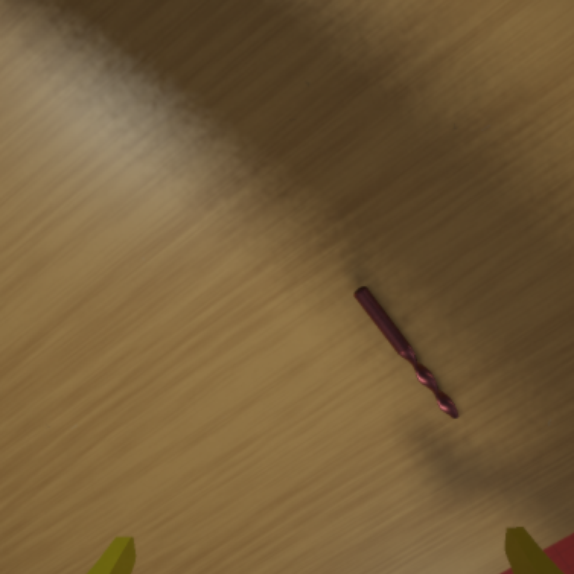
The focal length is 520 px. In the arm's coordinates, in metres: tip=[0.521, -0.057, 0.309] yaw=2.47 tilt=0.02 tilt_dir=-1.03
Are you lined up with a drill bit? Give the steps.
Drill bit: pixel (402, 347)
Where the gripper would land: (324, 303)
Error right in the picture: about 0.048 m
Error up in the picture: about -0.027 m
Picture right, in the arm's axes = (cos(yaw), sin(yaw)) = (cos(2.47), sin(2.47)) = (-0.783, 0.622)
Picture up, in the arm's axes = (-sin(yaw), cos(yaw)) = (-0.622, -0.783)
Move = error right * picture right + error up * picture up = 0.048 * (-0.783, 0.622) + (-0.027) * (-0.622, -0.783) = (-0.021, 0.051) m
New position = tip + move = (0.521, -0.057) + (-0.021, 0.051) = (0.500, -0.006) m
Length of the move = sqrt((-0.021)^2 + 0.051^2) = 0.055 m
Lined up (within 0.02 m)? 0.055 >= 0.02, so no
